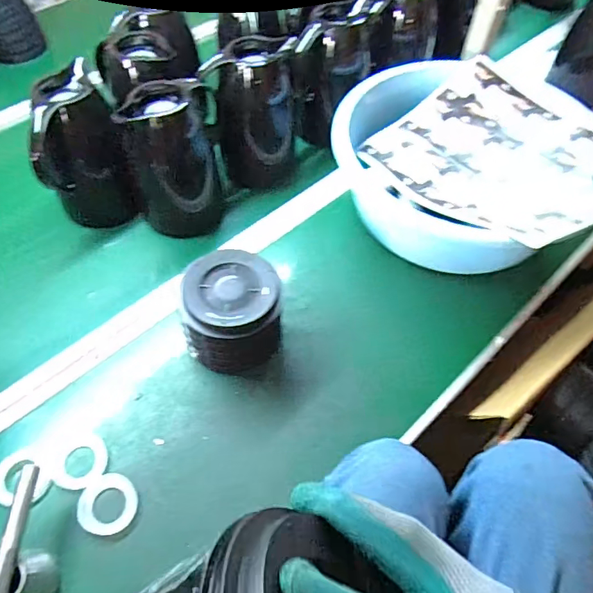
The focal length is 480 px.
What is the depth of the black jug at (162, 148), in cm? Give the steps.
Endpoints: (158, 80), (184, 238)
Real span ~ 22.9 cm
Span in pixels = sqrt((184 - 158)**2 + (238 - 80)**2) = 160 px
Distance = focal length * real span / span in pixels = 480 * 22.9 / 160 = 68.7 cm
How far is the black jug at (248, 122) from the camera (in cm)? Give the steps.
Endpoints: (249, 35), (247, 189)
Real span ~ 23.8 cm
Span in pixels = sqrt((249 - 247)**2 + (189 - 35)**2) = 154 px
Distance = focal length * real span / span in pixels = 480 * 23.8 / 154 = 74.2 cm
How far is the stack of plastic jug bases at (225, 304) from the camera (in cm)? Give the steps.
Endpoints: (230, 249), (230, 374)
Real span ~ 15.3 cm
Span in pixels = 374 - 249 = 125 px
Distance = focal length * real span / span in pixels = 480 * 15.3 / 125 = 58.8 cm
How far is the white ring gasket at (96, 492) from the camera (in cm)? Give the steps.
Endpoints: (107, 473), (107, 536)
Real span ~ 6.7 cm
Span in pixels = 536 - 473 = 63 px
Distance = focal length * real span / span in pixels = 480 * 6.7 / 63 = 51.0 cm
